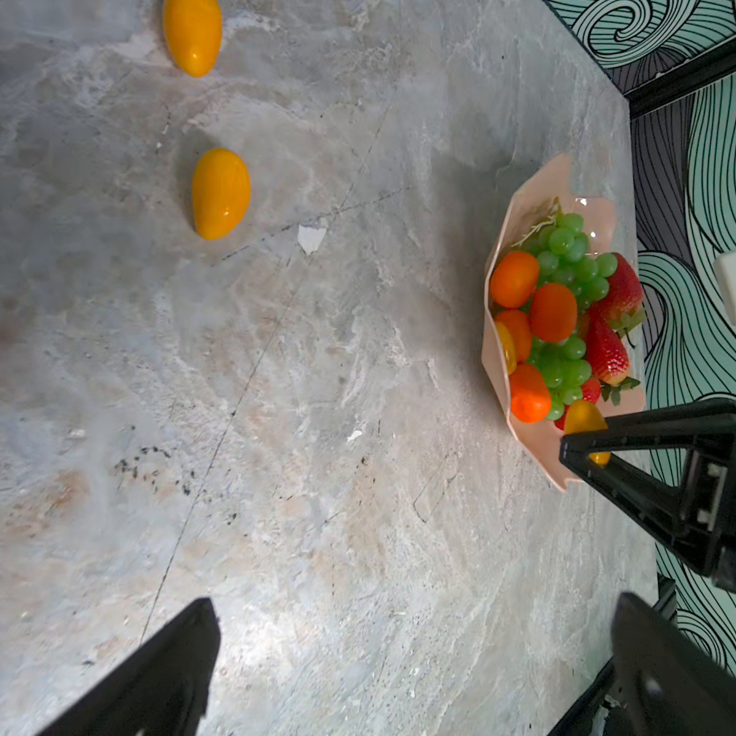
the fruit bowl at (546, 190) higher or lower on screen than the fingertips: Higher.
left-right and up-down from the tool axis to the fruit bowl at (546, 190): 10.3 cm to the right, 6.3 cm up.
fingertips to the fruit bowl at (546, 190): 31.7 cm.
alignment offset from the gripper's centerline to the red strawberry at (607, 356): 16.1 cm to the right, 5.5 cm down.
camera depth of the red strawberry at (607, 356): 34.7 cm.
